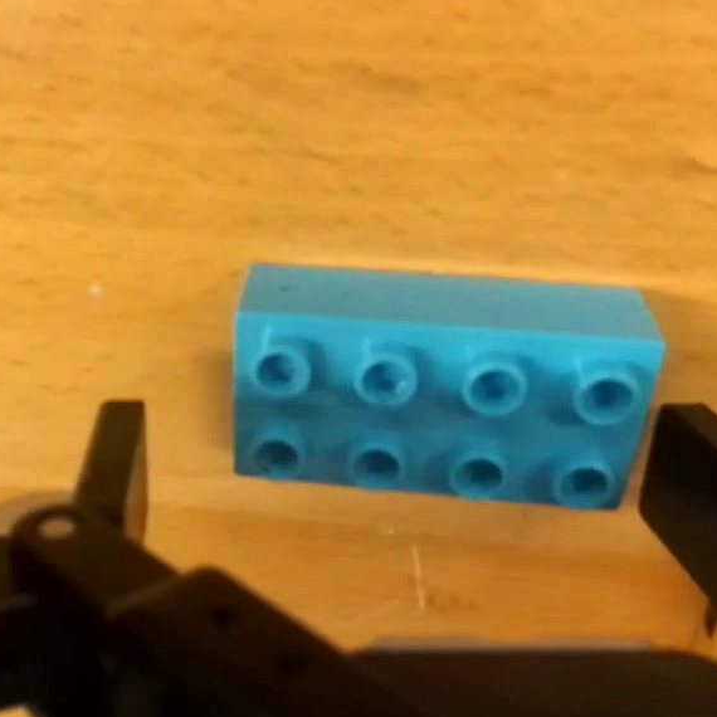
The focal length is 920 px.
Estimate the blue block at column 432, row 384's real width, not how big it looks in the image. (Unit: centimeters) 3.8 centimeters
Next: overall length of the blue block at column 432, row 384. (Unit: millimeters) 68 millimeters
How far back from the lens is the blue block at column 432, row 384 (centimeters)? 15.4 centimeters
